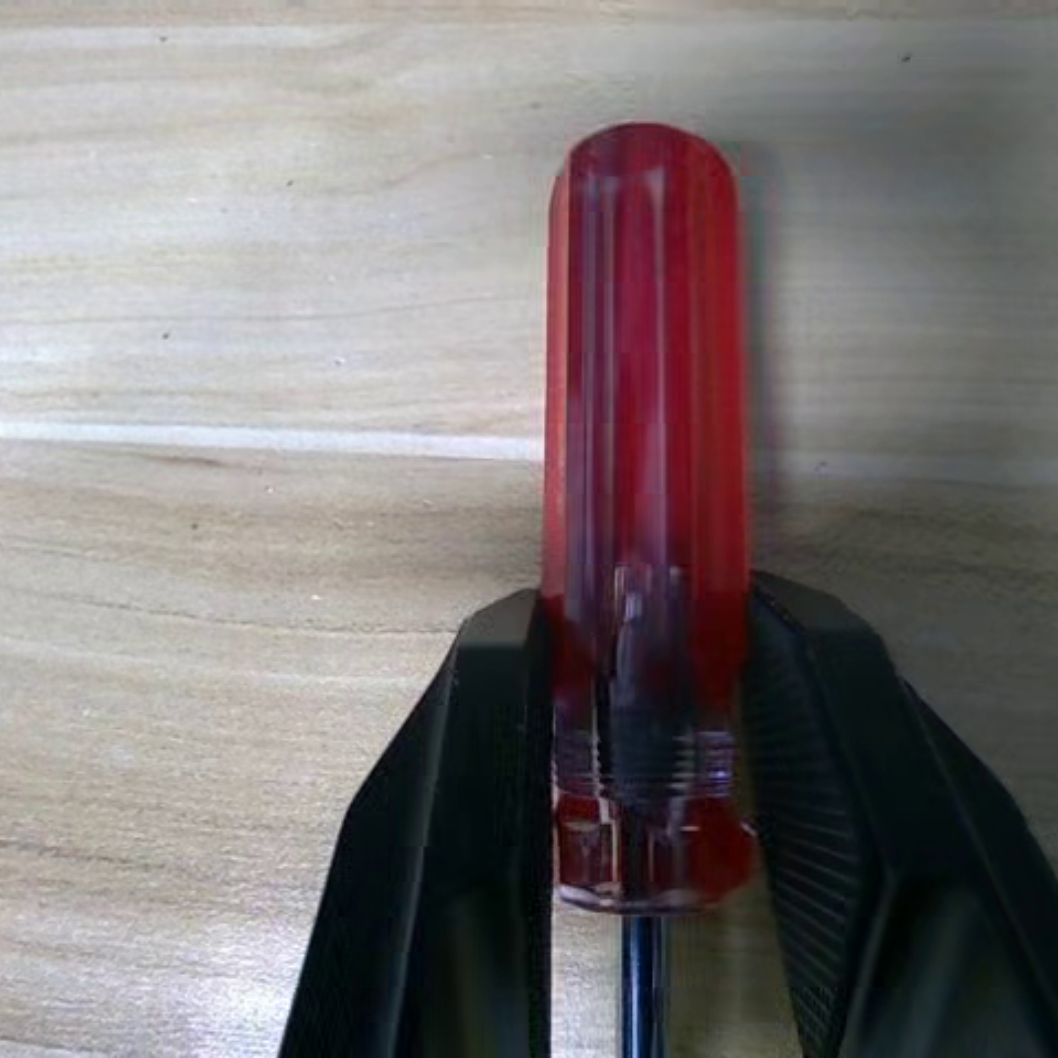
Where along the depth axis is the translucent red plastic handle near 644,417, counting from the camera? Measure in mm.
92mm

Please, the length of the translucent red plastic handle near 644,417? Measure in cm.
8.4cm

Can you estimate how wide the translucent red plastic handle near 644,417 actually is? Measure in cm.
2.2cm

